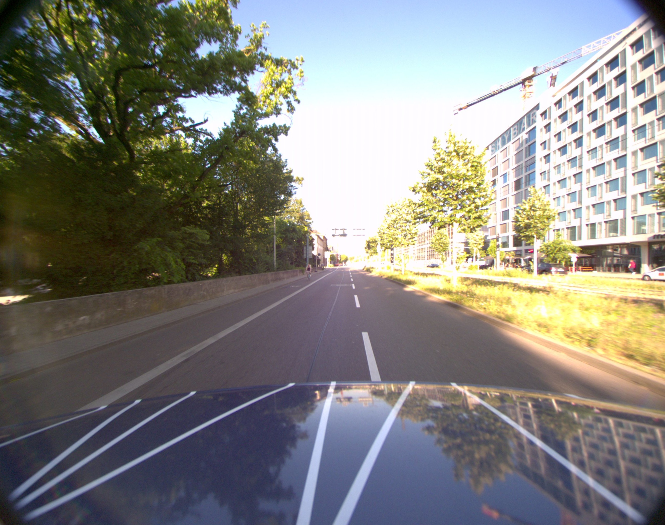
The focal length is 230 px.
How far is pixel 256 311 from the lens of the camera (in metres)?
8.41

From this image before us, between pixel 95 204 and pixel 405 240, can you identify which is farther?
pixel 405 240

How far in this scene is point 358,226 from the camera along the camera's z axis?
36112mm

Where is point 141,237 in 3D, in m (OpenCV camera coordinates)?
(-6.25, -0.89, 7.60)

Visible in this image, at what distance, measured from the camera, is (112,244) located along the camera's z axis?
7070mm

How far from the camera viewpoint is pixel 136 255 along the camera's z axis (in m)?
7.42

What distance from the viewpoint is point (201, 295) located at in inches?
359

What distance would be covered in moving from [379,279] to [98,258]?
1793 centimetres

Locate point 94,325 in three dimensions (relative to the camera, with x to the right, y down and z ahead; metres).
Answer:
(-5.35, 1.35, 5.22)

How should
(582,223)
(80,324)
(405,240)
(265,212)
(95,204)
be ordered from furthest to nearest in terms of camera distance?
(582,223)
(405,240)
(265,212)
(95,204)
(80,324)

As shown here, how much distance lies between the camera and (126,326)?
5.97m

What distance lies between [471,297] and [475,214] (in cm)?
444

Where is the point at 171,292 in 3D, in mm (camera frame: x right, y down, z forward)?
(-5219, 872, 7526)

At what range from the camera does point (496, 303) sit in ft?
25.1

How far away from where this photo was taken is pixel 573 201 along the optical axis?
38441mm

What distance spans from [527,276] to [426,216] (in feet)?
44.0

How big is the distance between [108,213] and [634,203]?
51.2m

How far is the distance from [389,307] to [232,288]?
763 cm

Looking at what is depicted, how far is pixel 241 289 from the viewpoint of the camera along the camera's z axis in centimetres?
1243

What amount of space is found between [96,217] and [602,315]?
1274 cm

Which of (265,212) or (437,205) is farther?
(265,212)

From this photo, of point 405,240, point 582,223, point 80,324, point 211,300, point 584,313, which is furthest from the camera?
point 582,223

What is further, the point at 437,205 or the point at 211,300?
the point at 437,205
